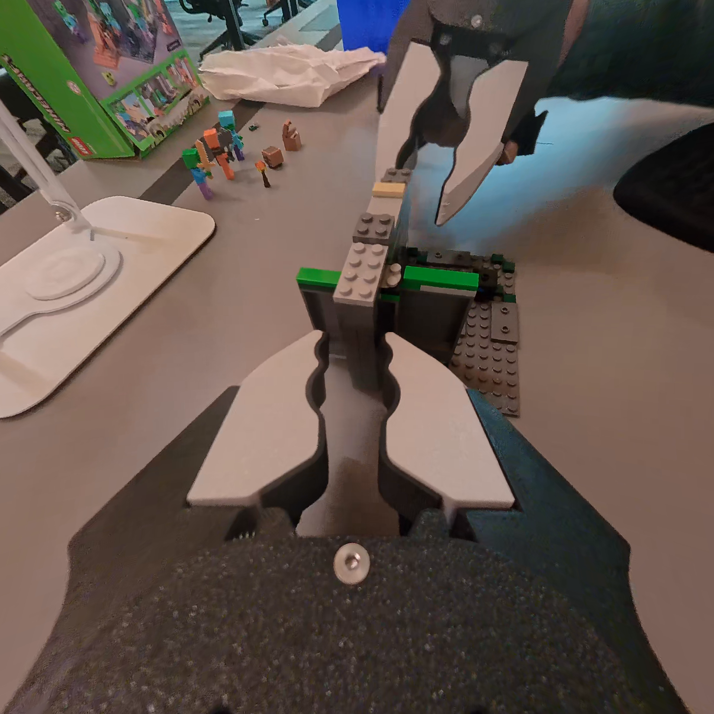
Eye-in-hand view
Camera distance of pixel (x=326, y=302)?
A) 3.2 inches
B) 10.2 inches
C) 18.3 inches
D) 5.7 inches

D

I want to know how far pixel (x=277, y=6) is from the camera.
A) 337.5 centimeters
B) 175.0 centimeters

A

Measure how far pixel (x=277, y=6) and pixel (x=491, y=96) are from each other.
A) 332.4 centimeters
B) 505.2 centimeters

B

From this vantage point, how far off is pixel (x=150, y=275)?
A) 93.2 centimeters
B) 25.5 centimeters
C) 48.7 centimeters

B

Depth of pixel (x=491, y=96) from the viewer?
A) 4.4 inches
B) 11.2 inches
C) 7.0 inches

C

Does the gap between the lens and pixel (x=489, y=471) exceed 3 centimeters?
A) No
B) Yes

B

